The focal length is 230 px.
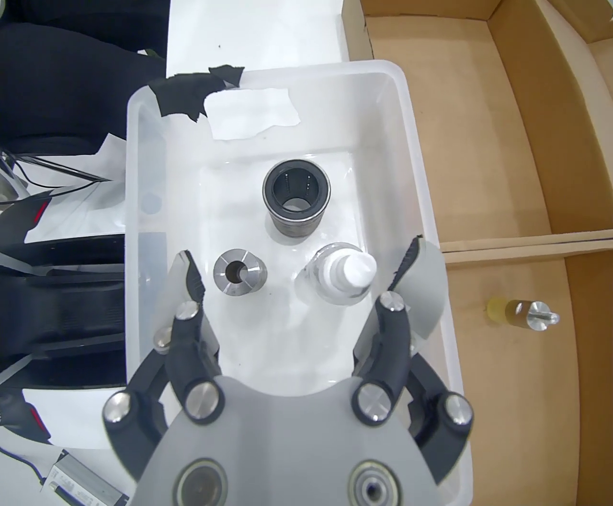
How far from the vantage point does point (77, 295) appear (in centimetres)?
48.9

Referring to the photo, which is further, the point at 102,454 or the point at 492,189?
the point at 102,454

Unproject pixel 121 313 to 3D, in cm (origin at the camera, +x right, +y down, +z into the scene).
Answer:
(-41.8, 16.5, 51.6)

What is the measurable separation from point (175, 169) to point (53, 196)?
0.479 meters

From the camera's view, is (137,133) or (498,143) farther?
(498,143)

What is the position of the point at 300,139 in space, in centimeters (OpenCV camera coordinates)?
(0.0, -10.2, 22.7)

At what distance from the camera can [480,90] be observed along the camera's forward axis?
0.257m

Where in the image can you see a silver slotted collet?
(238,274)

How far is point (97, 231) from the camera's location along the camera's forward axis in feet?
1.508

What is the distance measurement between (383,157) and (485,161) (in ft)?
0.493

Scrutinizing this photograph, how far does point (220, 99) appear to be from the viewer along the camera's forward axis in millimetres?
168

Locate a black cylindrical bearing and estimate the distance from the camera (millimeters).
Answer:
(296, 203), 241 millimeters

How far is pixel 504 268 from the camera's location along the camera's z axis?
22.5 cm

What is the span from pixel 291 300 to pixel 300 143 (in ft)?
0.521

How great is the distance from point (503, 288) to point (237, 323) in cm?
27.1

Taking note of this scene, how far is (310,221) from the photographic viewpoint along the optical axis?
6.83 inches

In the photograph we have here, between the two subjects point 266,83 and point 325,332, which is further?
point 325,332

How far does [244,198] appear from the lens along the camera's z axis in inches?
9.58

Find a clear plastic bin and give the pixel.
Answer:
(267, 75)

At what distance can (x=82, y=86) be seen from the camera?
341 millimetres
